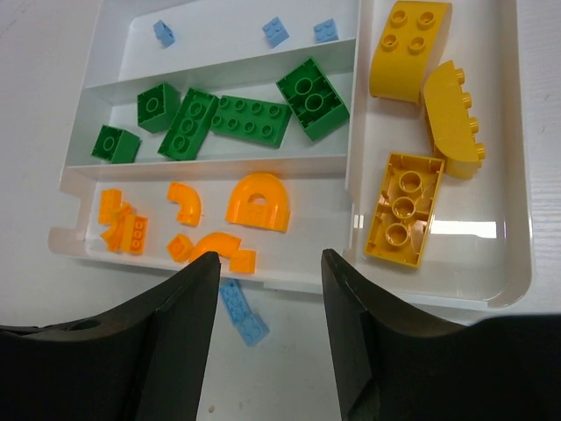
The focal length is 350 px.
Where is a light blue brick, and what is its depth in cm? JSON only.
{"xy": [230, 291], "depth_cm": 25.7}
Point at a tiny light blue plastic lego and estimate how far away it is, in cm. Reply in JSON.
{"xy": [326, 31], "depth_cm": 25.7}
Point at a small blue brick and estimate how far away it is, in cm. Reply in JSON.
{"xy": [275, 32], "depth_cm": 27.7}
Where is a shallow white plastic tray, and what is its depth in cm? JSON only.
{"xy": [476, 267], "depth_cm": 19.9}
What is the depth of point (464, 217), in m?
0.207
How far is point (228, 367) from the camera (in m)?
0.249
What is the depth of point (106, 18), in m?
0.344
